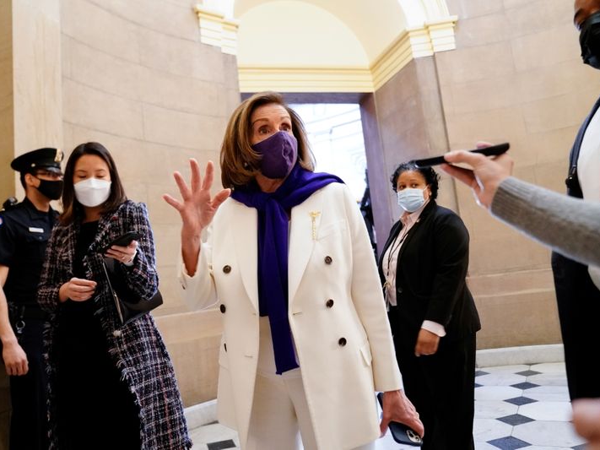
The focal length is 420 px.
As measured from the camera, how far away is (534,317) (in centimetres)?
543

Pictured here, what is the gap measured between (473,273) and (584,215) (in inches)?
212

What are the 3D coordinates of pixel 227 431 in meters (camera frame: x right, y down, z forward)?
(-0.69, 1.95, 3.95)

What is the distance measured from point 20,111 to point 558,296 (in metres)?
3.72

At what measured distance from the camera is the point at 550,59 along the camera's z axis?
578cm

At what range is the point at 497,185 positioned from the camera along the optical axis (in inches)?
35.8

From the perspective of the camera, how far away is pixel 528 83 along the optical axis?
19.2ft

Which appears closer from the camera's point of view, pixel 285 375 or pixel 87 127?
pixel 285 375

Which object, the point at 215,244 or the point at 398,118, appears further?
the point at 398,118

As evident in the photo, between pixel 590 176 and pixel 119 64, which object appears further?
pixel 119 64

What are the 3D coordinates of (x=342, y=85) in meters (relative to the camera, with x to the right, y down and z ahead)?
(0.76, -2.50, 7.50)

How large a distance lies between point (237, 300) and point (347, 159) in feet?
48.1

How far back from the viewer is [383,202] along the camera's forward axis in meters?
7.33

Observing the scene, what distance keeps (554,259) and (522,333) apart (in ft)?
14.9

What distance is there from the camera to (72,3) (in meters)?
4.14

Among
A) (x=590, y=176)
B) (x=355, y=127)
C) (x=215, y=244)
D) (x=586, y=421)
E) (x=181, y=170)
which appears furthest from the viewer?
(x=355, y=127)

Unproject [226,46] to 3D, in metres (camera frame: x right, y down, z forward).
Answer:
(-0.95, -2.31, 5.41)

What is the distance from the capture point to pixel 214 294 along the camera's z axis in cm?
166

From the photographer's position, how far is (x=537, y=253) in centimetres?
564

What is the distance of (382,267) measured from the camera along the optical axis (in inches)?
117

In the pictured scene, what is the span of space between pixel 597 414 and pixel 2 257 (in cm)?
287

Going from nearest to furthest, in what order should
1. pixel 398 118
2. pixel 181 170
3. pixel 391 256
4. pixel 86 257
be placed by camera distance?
1. pixel 86 257
2. pixel 391 256
3. pixel 181 170
4. pixel 398 118

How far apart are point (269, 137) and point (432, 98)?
206 inches
